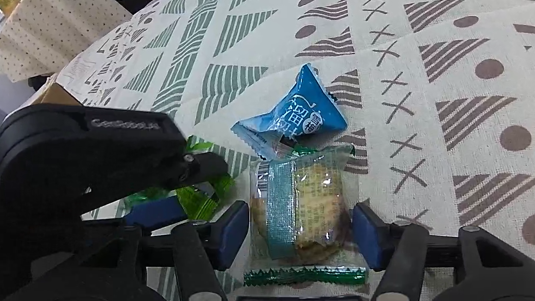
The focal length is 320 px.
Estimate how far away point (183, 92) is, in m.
0.30
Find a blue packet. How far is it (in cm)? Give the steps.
Pixel: (295, 117)
Opposite edges: (257, 153), (328, 94)
Apparent size = √((328 - 257)² + (153 - 94)²) = 92 px
Actual size ≈ 5.5 cm
Distance from the camera = focal length × actual size / apparent size = 320 × 5.5 / 92 = 19.1 cm
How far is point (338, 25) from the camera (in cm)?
24.2
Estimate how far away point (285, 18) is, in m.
0.28
